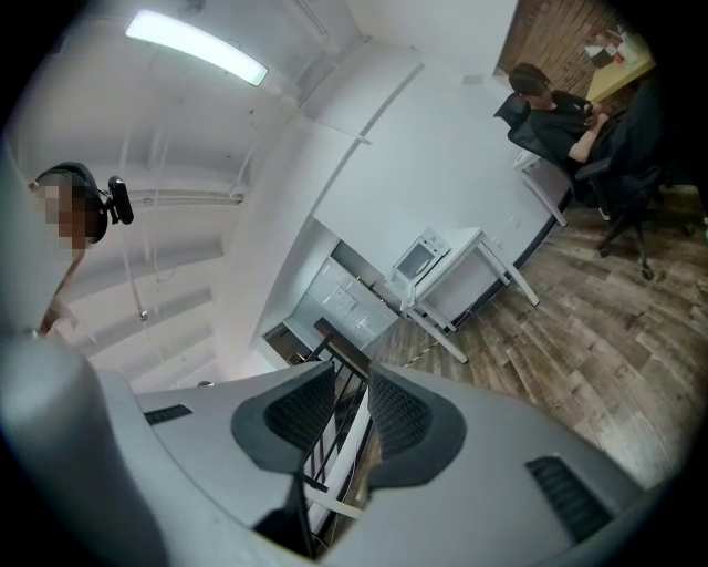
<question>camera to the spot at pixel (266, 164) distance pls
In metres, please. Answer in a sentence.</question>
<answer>From the viewpoint of this photo, the spot at pixel (266, 164) is 2.0 m away.</answer>
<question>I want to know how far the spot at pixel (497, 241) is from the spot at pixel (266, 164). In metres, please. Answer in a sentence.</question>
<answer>The vector from the spot at pixel (497, 241) to the spot at pixel (266, 164) has a length of 3.1 m.</answer>
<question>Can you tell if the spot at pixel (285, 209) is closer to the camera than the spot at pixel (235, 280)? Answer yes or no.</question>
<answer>yes</answer>
